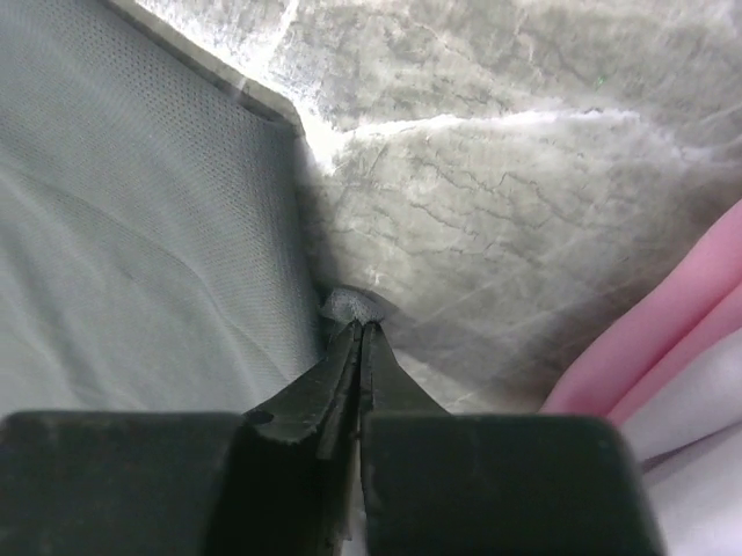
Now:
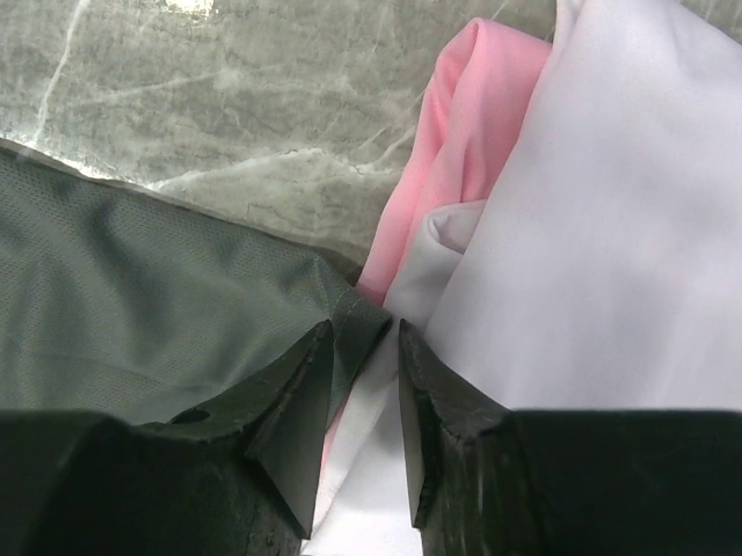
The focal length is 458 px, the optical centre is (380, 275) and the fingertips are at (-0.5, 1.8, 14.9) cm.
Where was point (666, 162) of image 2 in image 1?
out of view
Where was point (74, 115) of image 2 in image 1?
[325, 19]
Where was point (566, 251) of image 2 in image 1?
out of view
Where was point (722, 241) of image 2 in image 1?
out of view
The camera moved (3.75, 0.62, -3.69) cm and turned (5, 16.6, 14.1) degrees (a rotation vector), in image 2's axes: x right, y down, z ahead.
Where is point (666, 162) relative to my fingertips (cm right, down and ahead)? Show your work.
In image 1: out of view, so can't triangulate
Depth by eye ~ 13.4 cm
Right of the camera ~ 8.5 cm
Down from the camera ~ -3.4 cm
Offset = (right, down, depth) - fingertips = (8.5, -3.4, 13.4) - (-0.5, 1.8, 14.9) = (9.0, -5.2, -1.5) cm
Would closing now pinch that exact spot? no
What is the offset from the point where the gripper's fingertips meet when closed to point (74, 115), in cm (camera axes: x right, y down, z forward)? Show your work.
In image 1: (325, 19)
Lens distortion: too large to triangulate
Depth by eye ~ 14.1 cm
Right of the camera = (x - centre x) * depth / focal length = (74 - 380) * 14.1 / 458 = -9.4 cm
Down from the camera = (y - centre y) * depth / focal length = (115 - 275) * 14.1 / 458 = -4.9 cm
Offset = (right, down, depth) - fingertips = (-9.4, -4.9, 14.1) - (-0.5, 1.8, 14.9) = (-8.9, -6.7, -0.8) cm
Would closing now pinch that exact spot? no
